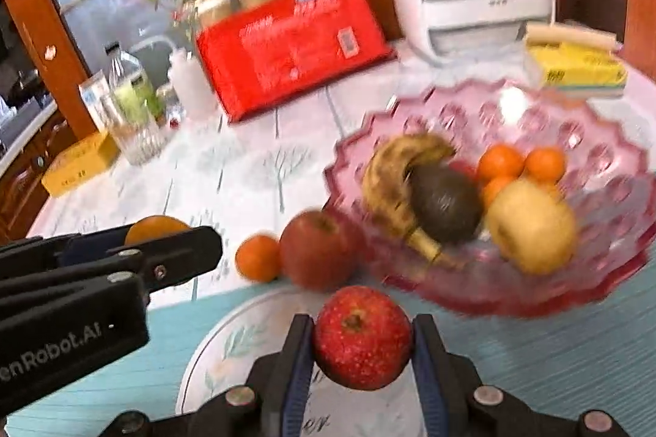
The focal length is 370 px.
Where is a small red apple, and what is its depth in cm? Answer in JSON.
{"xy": [362, 337], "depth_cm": 10.3}
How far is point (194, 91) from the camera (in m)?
0.582
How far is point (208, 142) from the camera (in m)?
0.537
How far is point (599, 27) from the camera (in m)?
2.272
